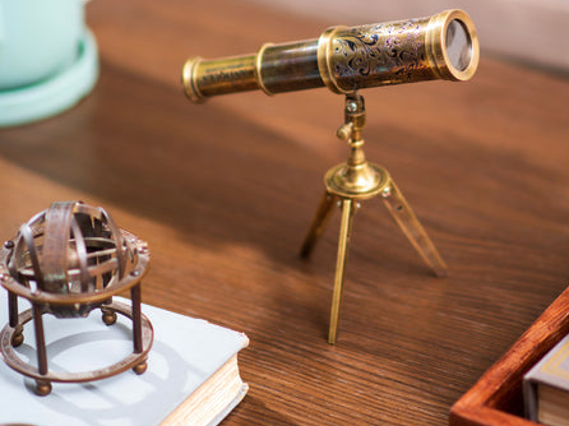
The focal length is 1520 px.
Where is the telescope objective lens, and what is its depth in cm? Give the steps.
Location: (458, 46)
Edge pixels: (454, 21), (462, 70)
Span in the image = √((462 - 454)² + (70 - 21)²) = 50 px
True span ≈ 2.4 cm
Depth = focal length · true span / span in the image = 1520 · 2.4 / 50 = 73.0 cm
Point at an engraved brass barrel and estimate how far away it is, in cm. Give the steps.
Location: (346, 59)
Edge pixels: (183, 82), (476, 41)
Span in the image = √((476 - 183)² + (82 - 41)²) = 296 px
True span ≈ 14.1 cm
Depth = focal length · true span / span in the image = 1520 · 14.1 / 296 = 72.4 cm
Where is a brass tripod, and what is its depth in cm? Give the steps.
Location: (348, 200)
Edge pixels: (333, 341), (354, 93)
Span in the image = √((354 - 333)² + (341 - 93)²) = 249 px
True span ≈ 12.6 cm
Depth = focal length · true span / span in the image = 1520 · 12.6 / 249 = 76.9 cm
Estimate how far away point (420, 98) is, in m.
1.01
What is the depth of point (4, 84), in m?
0.98
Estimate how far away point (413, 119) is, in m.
0.98
